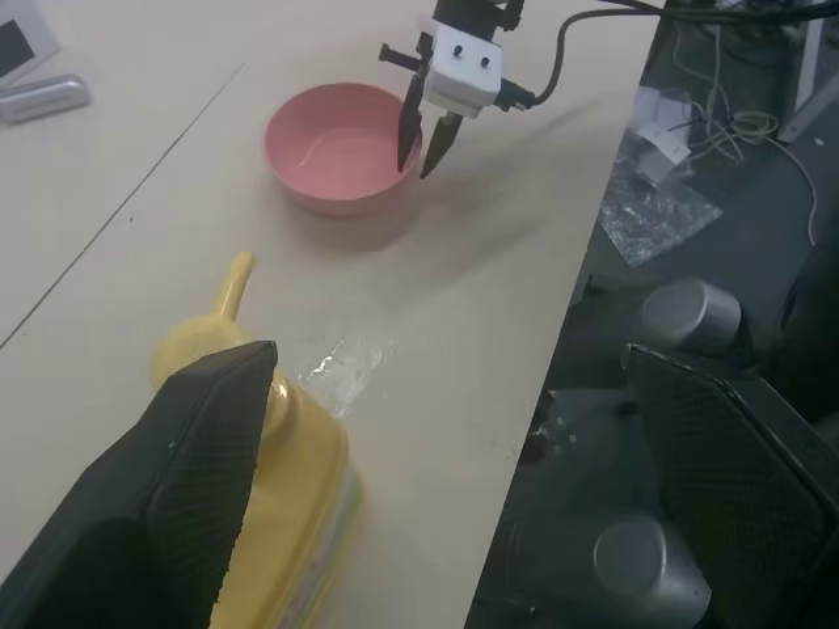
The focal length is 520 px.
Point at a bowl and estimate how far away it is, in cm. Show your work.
Location: (333, 138)
Edges: (265, 150), (420, 150)
Span in the image = 420 − 265 = 155 px
True span ≈ 12.7 cm
Distance = focal length × true span ÷ span in the image = 520 × 12.7 ÷ 155 = 42.6 cm
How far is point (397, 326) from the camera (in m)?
0.386
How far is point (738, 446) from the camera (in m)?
0.069
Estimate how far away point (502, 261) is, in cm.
41.0
